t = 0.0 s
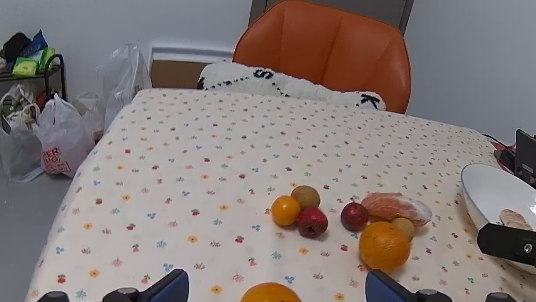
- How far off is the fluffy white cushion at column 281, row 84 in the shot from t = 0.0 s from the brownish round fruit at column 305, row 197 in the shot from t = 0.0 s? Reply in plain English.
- Straight-line distance, the brownish round fruit at column 305, row 197 in the shot from t = 0.0 s to the fluffy white cushion at column 281, row 84 in the shot from t = 0.0 s: 21.9 inches.
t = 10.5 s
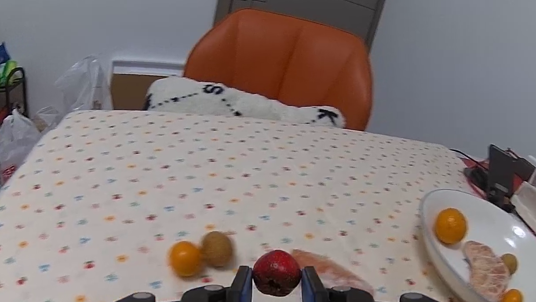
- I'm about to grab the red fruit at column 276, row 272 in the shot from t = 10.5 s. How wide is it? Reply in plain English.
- A gripper closing on the red fruit at column 276, row 272 in the shot from t = 10.5 s needs an opening of about 0.9 inches.
